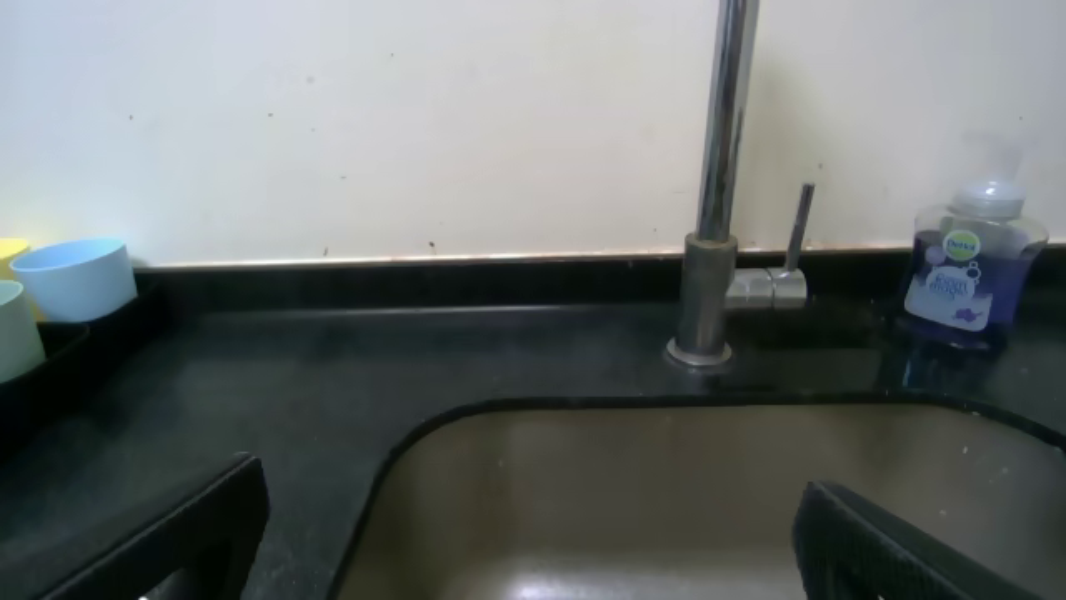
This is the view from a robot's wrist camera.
[request] Please tell me how long the soap bottle at (x=978, y=242) is. (in cm) Reply in plain English.
[reply] Measured end to end, the soap bottle at (x=978, y=242) is approximately 12.6 cm.
